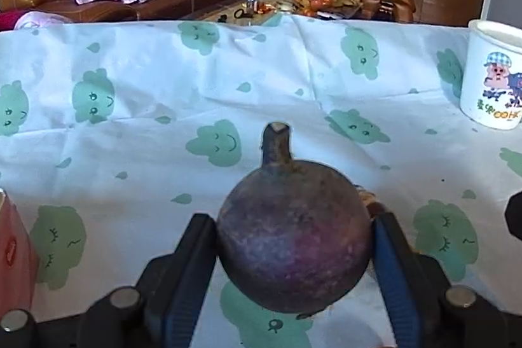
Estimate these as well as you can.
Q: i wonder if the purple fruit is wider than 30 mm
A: Yes.
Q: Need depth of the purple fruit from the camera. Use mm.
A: 98 mm.
